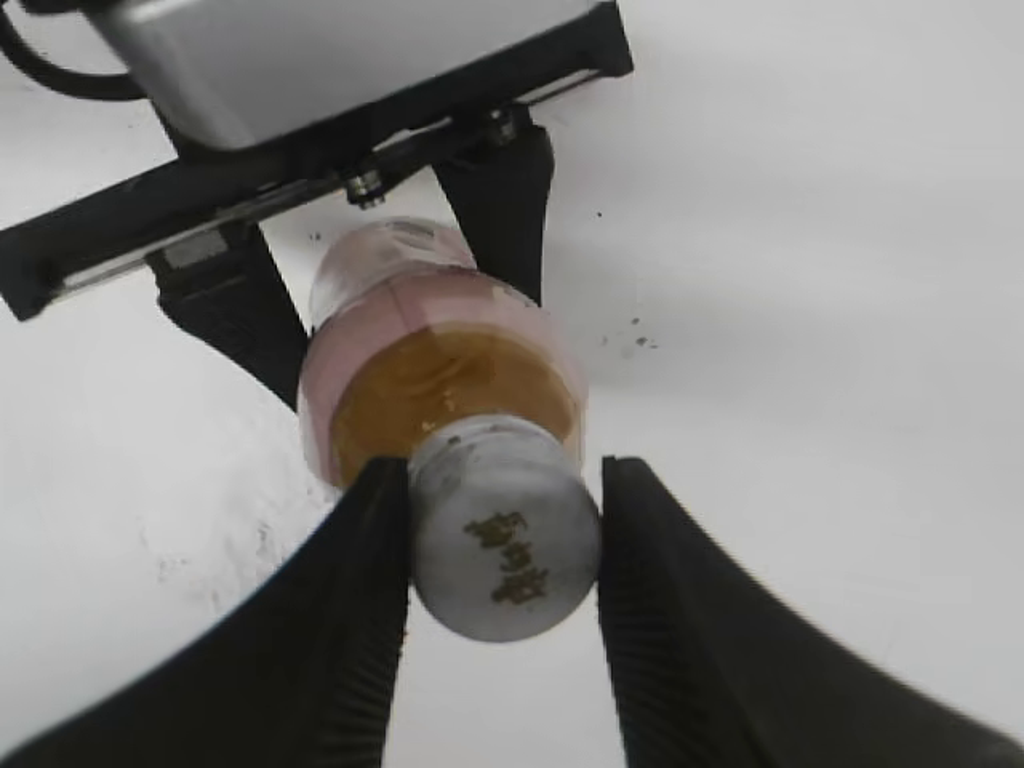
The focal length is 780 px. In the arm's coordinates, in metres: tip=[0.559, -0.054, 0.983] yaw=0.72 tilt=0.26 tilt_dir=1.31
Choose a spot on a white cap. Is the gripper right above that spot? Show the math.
White cap: at (508, 530)
Where the gripper would land: (508, 518)
Offset right in the picture: about -0.002 m
Offset up in the picture: about 0.003 m
Picture right, in the arm's axes = (cos(yaw), sin(yaw)) = (cos(0.72), sin(0.72)) = (0.752, 0.659)
Picture up, in the arm's axes = (-sin(yaw), cos(yaw)) = (-0.659, 0.752)
Move = offset right * picture right + offset up * picture up = -0.002 * (0.752, 0.659) + 0.003 * (-0.659, 0.752) = (-0.003, 0.001) m
New position = tip + move = (0.559, -0.054) + (-0.003, 0.001) = (0.556, -0.053) m
Length of the move = sqrt((-0.003)^2 + 0.001^2) = 0.003 m
Lined up (within 0.02 m)? 0.003 < 0.02, so yes
